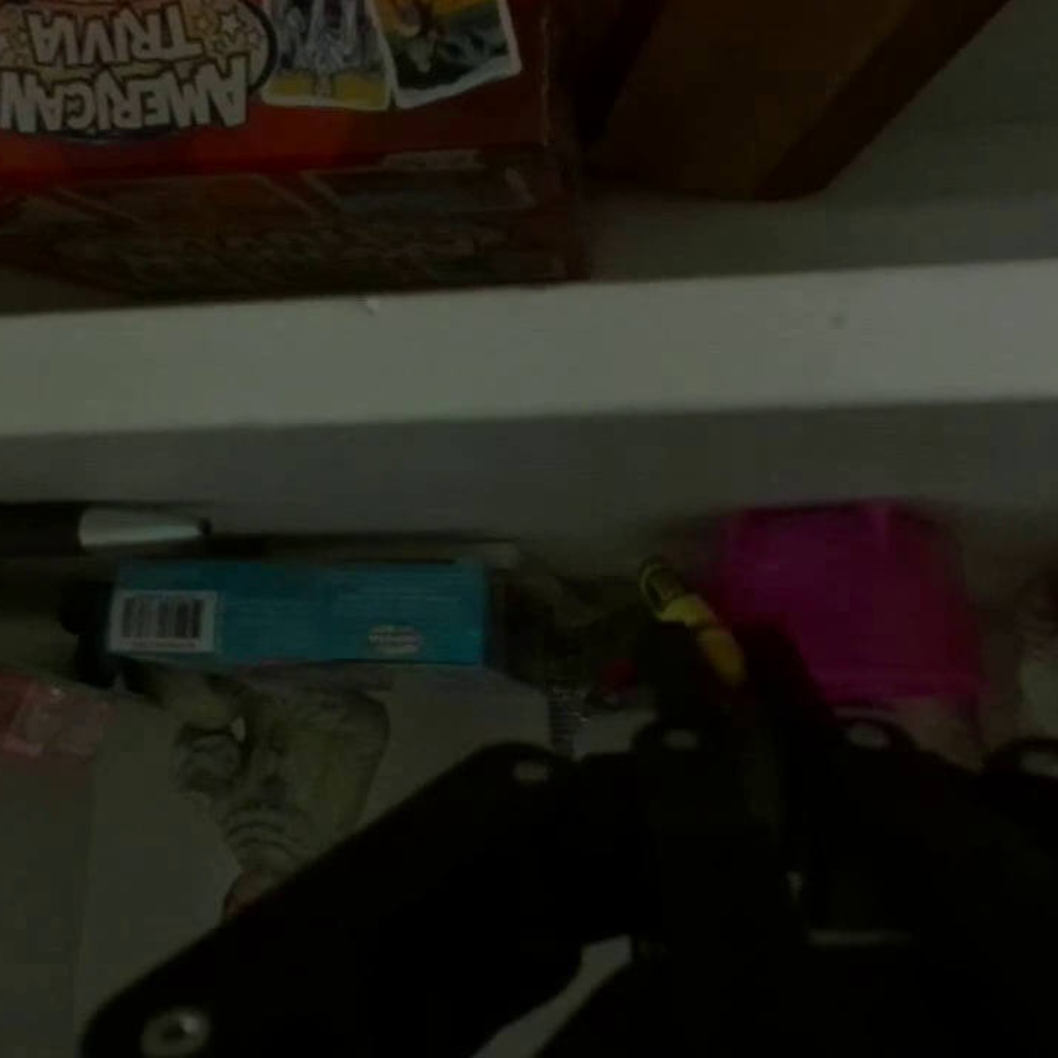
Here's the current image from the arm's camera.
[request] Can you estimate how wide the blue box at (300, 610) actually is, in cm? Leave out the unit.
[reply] 2.2
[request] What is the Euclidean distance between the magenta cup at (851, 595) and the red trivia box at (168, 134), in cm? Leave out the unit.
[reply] 26.4
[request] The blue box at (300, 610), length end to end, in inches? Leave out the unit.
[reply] 3.4
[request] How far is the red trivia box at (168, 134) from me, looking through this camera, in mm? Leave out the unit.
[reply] 341
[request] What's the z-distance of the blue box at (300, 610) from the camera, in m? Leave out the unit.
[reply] 0.235
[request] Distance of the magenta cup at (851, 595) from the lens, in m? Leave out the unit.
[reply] 0.198
